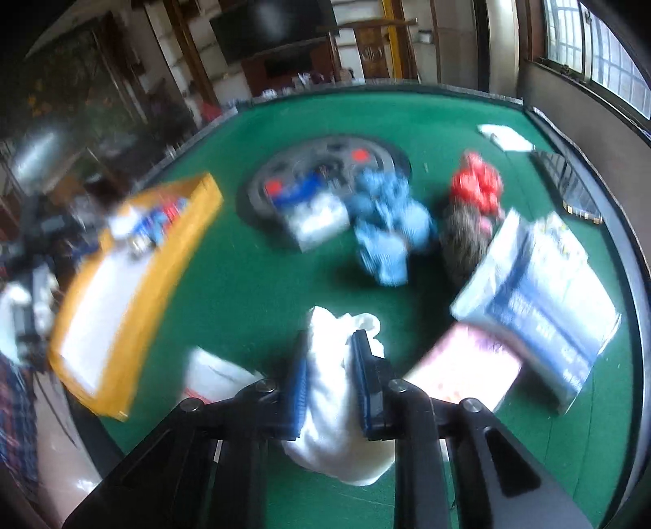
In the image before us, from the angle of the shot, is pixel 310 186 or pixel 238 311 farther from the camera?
pixel 310 186

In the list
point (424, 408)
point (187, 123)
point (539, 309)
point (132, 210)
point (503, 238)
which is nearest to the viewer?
point (424, 408)

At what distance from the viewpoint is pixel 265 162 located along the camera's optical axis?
1.146ft

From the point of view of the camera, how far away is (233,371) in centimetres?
16.8

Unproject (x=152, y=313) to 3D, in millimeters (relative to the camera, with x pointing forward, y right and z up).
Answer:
(216, -181, -40)

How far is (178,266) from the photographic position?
0.253 meters

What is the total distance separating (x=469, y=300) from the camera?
0.129m

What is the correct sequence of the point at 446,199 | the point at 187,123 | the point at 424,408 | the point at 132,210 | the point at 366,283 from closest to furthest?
the point at 424,408, the point at 366,283, the point at 446,199, the point at 132,210, the point at 187,123

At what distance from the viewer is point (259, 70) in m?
1.856

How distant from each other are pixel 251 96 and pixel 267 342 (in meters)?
2.920

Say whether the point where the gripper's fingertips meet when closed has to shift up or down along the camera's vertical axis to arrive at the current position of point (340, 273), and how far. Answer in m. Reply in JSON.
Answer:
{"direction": "up", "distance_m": 0.038}

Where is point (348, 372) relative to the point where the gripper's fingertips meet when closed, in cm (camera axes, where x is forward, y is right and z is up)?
(-3.7, 0.7, -0.1)

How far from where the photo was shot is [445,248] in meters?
0.157

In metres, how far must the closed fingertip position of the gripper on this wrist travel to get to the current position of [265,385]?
0.056

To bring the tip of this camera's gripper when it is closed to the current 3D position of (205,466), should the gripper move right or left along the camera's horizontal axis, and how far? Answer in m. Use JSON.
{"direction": "left", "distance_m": 0.034}

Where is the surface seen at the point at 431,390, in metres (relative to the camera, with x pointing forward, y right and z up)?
(0.118, 0.058, -0.062)

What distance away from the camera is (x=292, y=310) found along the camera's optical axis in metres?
0.195

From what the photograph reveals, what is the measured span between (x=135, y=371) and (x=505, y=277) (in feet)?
1.045

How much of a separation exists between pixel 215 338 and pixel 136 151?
1.823 m

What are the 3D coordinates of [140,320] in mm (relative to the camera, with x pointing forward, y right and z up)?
(201, -187, -45)

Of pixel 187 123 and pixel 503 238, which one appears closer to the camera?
pixel 503 238

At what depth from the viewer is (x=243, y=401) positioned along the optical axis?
0.225 feet

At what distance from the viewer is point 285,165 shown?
12.97 inches

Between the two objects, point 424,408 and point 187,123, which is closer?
point 424,408

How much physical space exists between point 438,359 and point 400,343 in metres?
0.037

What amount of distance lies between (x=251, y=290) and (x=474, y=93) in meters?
0.658

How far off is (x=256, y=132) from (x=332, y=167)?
0.891 feet
